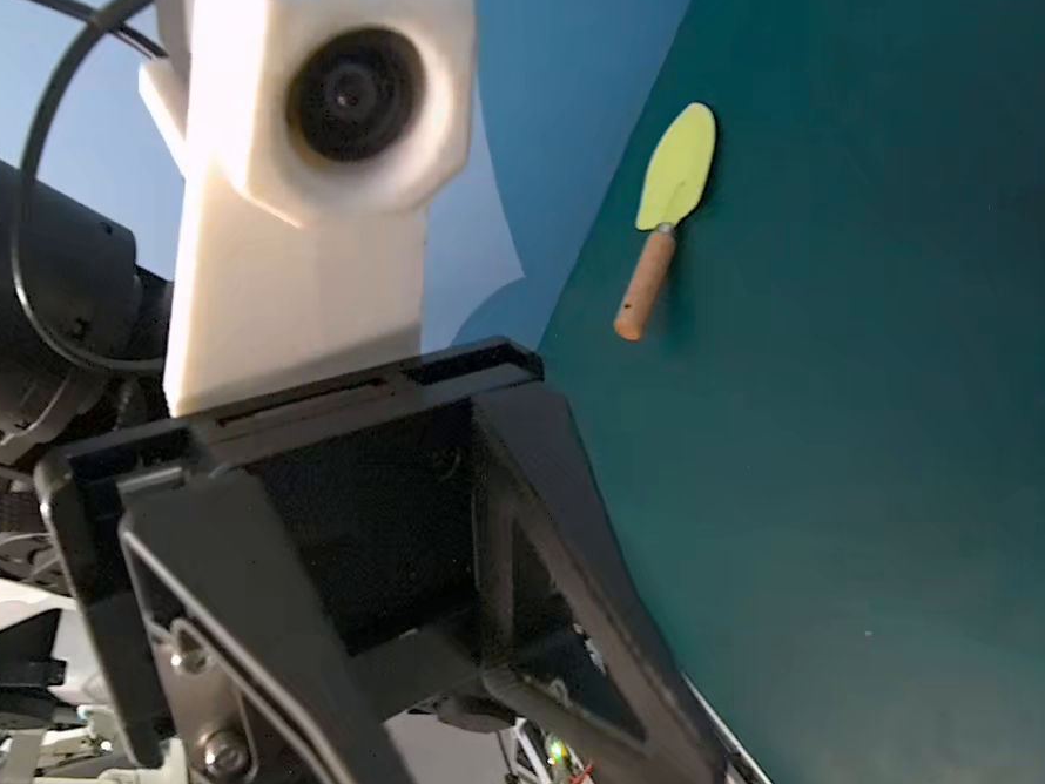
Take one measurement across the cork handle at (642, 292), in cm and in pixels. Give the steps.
Physical span ≈ 9.2 cm
Edge pixels: (625, 337), (668, 226)
Apparent span = √((668 - 625)² + (337 - 226)²) = 119 px
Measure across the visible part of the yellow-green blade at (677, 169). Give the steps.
Physical span ≈ 9.6 cm
Edge pixels: (664, 224), (694, 103)
Apparent span = √((694 - 664)² + (224 - 103)²) = 125 px
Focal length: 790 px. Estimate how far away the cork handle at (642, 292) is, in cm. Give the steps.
Distance = focal length × physical span / apparent span = 790 × 9.2 / 119 = 61.1 cm
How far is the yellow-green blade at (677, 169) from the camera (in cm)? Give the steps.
Distance = focal length × physical span / apparent span = 790 × 9.6 / 125 = 60.7 cm
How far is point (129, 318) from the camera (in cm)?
19.4
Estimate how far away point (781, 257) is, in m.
0.52
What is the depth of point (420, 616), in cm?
17.4
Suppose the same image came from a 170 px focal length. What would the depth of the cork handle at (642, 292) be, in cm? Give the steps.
Distance = focal length × physical span / apparent span = 170 × 9.2 / 119 = 13.1 cm
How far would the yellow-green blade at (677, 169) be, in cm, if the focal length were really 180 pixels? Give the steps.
Distance = focal length × physical span / apparent span = 180 × 9.6 / 125 = 13.8 cm
